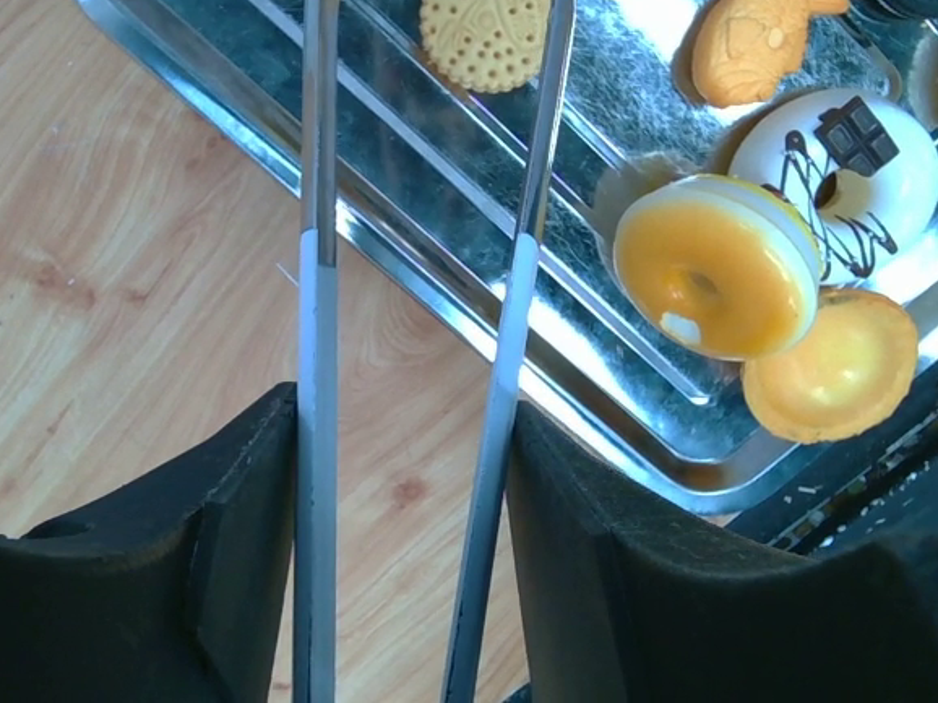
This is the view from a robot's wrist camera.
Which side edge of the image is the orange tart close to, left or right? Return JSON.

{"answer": "right"}

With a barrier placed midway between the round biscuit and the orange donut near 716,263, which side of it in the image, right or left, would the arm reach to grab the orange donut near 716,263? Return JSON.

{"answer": "right"}

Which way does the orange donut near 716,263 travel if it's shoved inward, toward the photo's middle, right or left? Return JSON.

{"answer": "left"}

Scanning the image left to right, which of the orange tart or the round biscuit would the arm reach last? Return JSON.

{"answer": "the orange tart"}

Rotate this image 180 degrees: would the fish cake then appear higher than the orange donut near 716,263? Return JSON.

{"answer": "no"}

